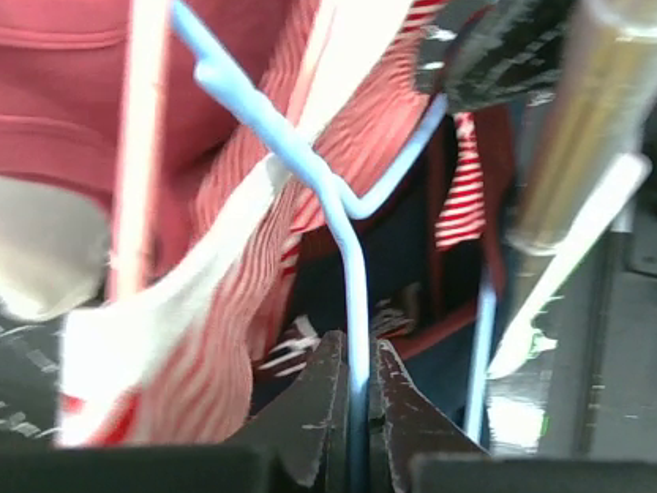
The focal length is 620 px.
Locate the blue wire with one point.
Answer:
[357, 359]

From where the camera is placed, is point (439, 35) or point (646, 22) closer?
point (646, 22)

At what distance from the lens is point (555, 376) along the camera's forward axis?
0.451m

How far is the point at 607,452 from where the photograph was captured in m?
0.427

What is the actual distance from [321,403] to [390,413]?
0.011m

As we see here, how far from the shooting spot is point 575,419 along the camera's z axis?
0.439 meters

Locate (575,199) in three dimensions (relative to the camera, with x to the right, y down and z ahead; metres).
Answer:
(0.076, -0.014, 0.184)

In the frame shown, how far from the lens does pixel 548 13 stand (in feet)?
0.469

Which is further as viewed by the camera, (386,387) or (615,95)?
(615,95)

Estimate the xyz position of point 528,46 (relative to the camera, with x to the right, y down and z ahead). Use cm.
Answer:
(4.9, -4.9, 14.9)

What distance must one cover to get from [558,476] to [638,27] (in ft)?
0.344

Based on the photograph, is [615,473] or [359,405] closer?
[615,473]

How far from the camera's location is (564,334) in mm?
461

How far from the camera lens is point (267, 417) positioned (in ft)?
0.303

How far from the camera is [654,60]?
0.121 m

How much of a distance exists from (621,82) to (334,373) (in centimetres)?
8.7

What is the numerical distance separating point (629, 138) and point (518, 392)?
333mm

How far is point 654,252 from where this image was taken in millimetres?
462
